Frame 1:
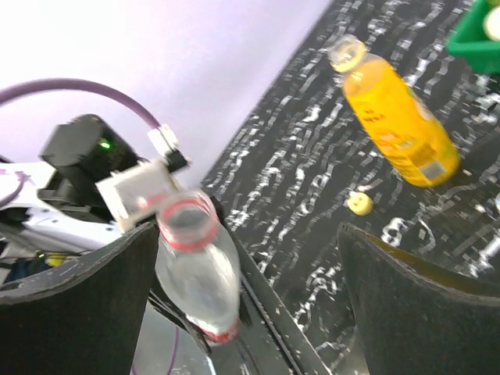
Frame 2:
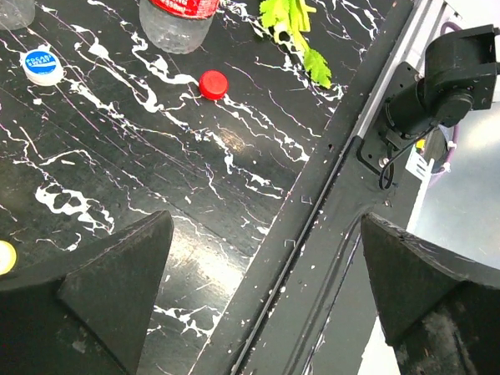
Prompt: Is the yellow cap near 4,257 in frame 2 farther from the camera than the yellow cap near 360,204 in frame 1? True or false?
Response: false

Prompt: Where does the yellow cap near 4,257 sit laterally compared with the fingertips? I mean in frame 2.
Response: left: 0.206 metres

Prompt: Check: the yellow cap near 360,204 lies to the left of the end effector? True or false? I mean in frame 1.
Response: false

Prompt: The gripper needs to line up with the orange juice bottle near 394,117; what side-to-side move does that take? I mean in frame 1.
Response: right: 0.142 metres

